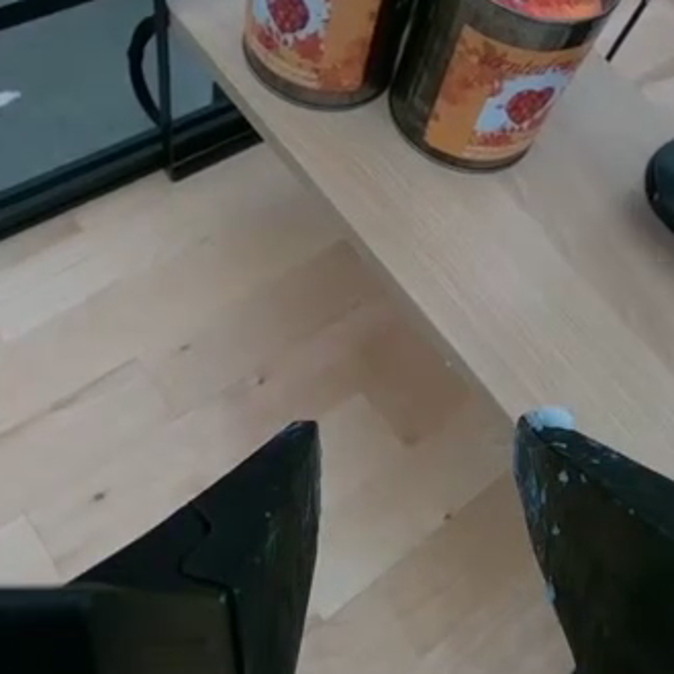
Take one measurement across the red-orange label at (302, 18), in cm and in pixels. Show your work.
Physical size ≈ 5.8 cm
Opposite edges: (247, 10), (372, 30)
Size in pixels = sqrt((372 - 247)^2 + (30 - 10)^2) = 127 px
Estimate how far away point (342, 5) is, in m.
0.265
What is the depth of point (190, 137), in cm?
45.6
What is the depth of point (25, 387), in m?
0.381
